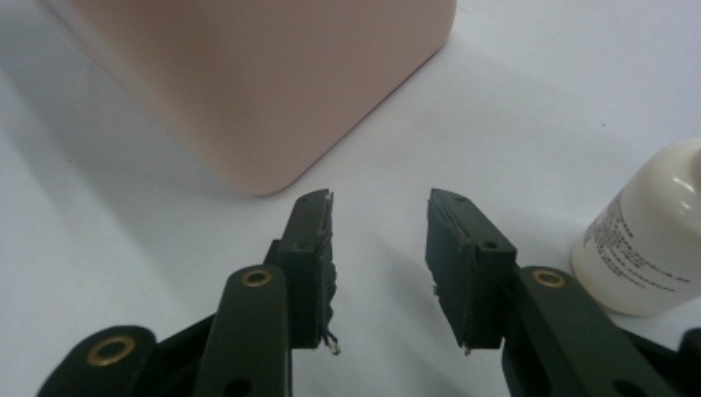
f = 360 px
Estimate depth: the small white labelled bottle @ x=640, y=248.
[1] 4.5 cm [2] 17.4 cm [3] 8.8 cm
[3] 8.8 cm
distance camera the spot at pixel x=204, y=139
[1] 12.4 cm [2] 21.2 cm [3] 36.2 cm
[1] 12.4 cm
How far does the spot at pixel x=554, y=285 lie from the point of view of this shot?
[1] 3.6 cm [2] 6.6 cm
[2] 6.6 cm
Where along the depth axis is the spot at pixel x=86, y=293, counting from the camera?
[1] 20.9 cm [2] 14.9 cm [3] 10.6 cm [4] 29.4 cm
[2] 14.9 cm
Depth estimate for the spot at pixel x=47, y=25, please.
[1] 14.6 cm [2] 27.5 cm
[2] 27.5 cm
